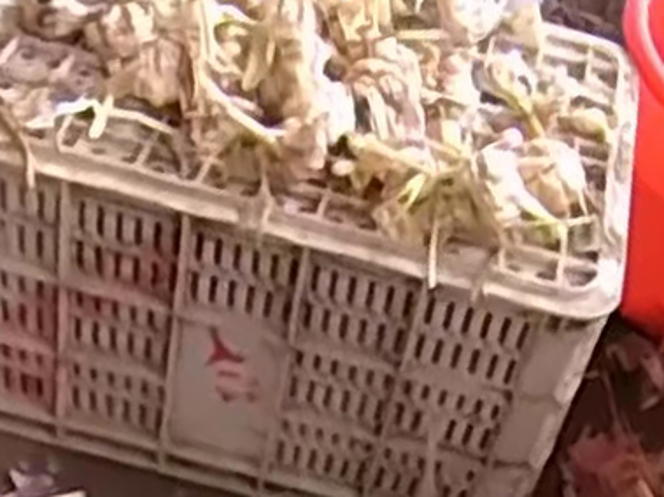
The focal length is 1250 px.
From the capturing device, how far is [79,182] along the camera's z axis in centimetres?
85.4

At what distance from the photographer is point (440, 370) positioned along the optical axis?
912 millimetres

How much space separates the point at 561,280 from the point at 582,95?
0.197 m

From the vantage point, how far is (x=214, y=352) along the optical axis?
95.5 centimetres

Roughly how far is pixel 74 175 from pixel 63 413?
9.96 inches

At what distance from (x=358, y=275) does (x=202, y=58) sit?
189 millimetres

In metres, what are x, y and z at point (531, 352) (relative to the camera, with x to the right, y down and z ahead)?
(0.140, 0.073, 0.876)

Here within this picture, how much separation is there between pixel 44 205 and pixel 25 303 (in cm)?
10.2

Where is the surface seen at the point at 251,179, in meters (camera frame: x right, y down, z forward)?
(-0.055, -0.048, 0.867)

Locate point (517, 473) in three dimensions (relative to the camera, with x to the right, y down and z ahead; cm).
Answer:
(14.3, 17.4, 96.6)

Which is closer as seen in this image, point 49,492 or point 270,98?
point 270,98

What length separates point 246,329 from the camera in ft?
3.053

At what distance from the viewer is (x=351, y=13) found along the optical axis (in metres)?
0.958

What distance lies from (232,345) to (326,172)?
0.159 metres

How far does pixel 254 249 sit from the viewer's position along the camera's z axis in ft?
2.859

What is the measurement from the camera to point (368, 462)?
100.0cm

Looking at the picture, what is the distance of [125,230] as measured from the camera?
888 millimetres

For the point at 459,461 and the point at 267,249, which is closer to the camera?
the point at 267,249

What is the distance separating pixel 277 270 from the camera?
2.904 ft

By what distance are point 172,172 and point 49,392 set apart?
9.53 inches
